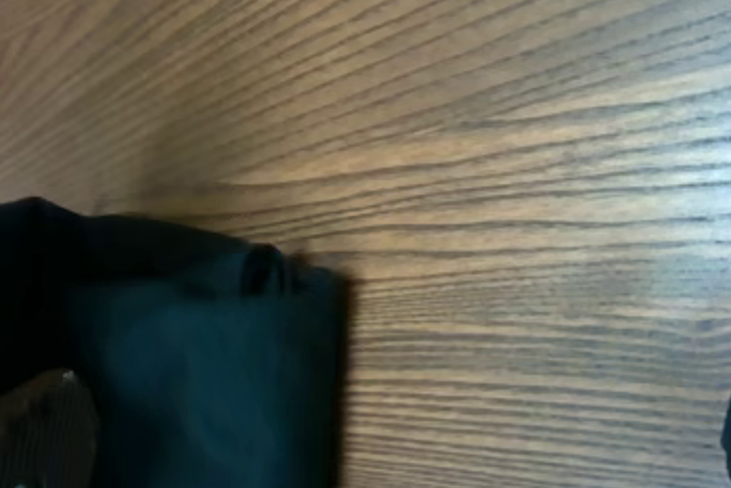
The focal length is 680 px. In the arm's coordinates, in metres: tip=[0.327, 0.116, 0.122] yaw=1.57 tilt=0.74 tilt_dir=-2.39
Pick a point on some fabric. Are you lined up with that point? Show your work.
Fabric: at (193, 325)
Going straight down, the gripper lands at: (639, 304)
Error right in the picture ≈ -0.157 m
Error up in the picture ≈ -0.016 m
Picture right, in the arm's axes = (cos(yaw), sin(yaw)) = (cos(1.57), sin(1.57)) = (0.001, 1.000)
Picture up, in the arm's axes = (-sin(yaw), cos(yaw)) = (-1.000, 0.001)
Move = error right · picture right + error up · picture up = -0.157 · (0.001, 1.000) + (-0.016) · (-1.000, 0.001) = (0.016, -0.157) m
New position = tip + move = (0.327, 0.116) + (0.016, -0.157) = (0.343, -0.041) m
Length of the move = √(0.016² + (-0.157)²) = 0.158 m
Lined up (within 0.02 m)? 0.158 ≥ 0.02, so no
